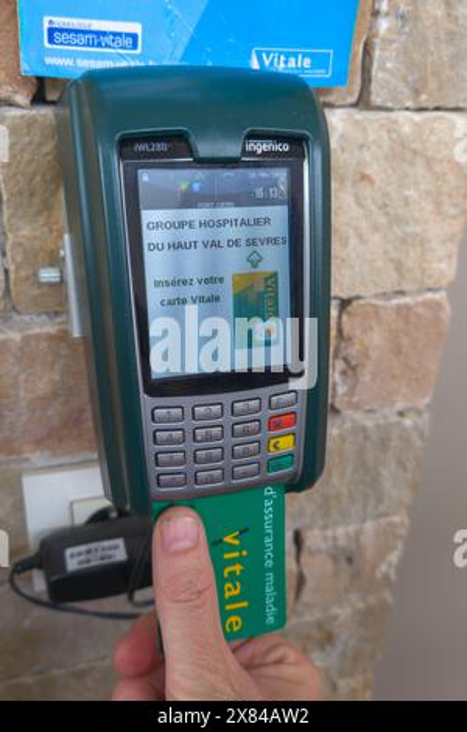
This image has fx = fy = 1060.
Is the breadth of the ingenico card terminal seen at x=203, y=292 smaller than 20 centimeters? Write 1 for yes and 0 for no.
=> 1
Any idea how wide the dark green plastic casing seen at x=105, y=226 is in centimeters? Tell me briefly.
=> It measures about 10.3 centimeters.
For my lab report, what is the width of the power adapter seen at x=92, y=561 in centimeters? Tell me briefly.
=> 3.6 centimeters wide.
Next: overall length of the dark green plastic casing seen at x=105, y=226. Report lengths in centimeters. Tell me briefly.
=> Maybe 17.6 centimeters.
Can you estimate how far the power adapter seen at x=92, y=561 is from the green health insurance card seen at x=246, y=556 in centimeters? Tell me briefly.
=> 9.4 centimeters or so.
